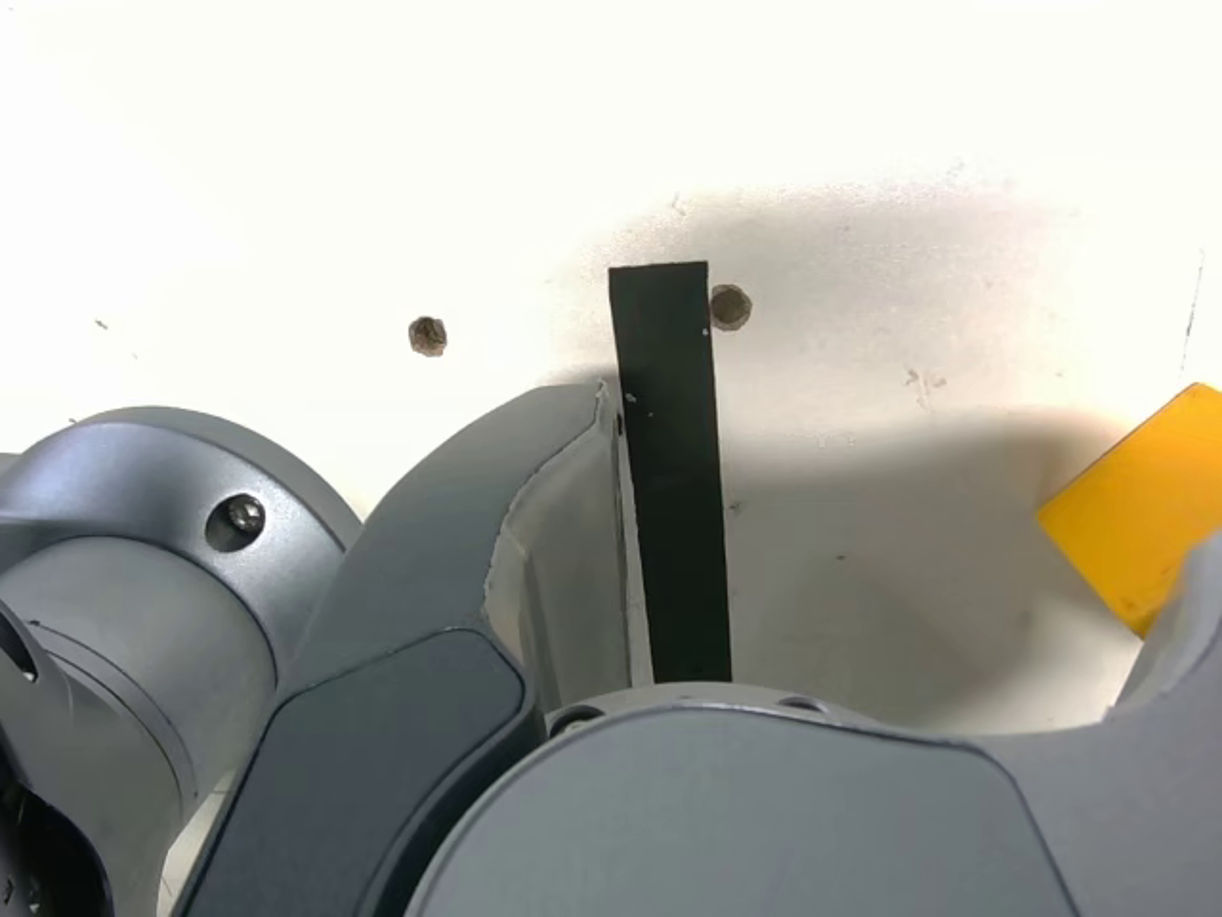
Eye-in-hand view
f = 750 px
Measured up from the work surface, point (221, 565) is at 2.1 centimetres.
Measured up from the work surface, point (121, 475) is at 1.6 centimetres.
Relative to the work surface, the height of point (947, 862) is 11.5 centimetres.
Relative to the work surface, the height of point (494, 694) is 10.0 centimetres.
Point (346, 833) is 11.3 centimetres above the work surface.
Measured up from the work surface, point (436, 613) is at 9.0 centimetres.
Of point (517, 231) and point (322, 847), point (517, 231) is lower.
